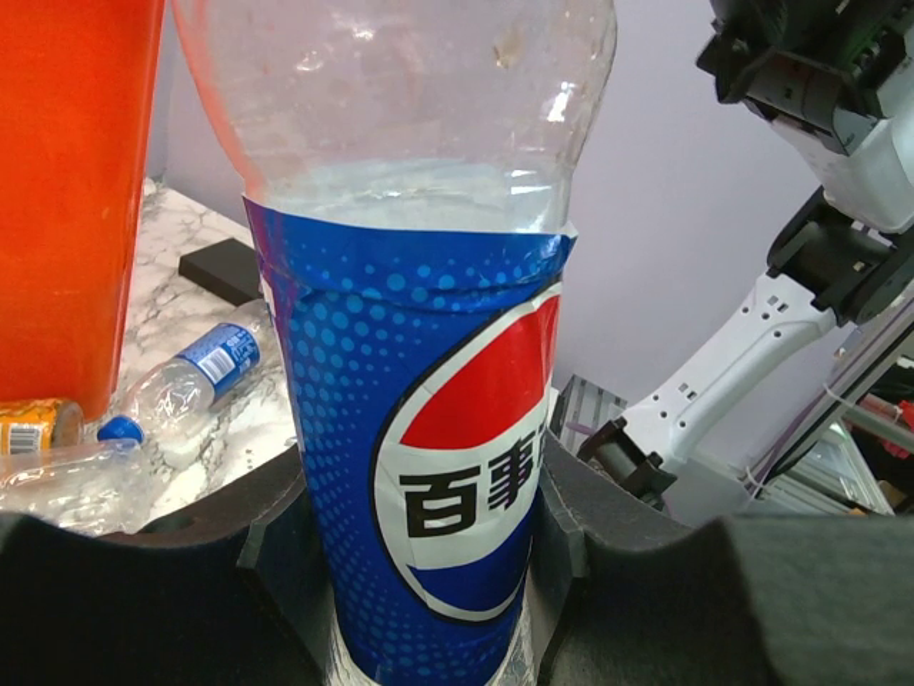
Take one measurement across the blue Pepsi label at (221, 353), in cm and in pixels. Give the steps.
Actual size ≈ 5.4 cm
Edge pixels: (204, 335), (242, 375)
Apparent size = √((242 - 204)² + (375 - 335)²) = 55 px
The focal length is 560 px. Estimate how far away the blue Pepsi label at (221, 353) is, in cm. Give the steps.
Depth = focal length × actual size / apparent size = 560 × 5.4 / 55 = 55.0 cm
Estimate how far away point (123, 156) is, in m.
0.362
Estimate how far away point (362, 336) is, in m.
0.067
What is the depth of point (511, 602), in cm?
9.8
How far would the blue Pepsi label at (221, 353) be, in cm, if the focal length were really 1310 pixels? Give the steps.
Depth = focal length × actual size / apparent size = 1310 × 5.4 / 55 = 128.6 cm
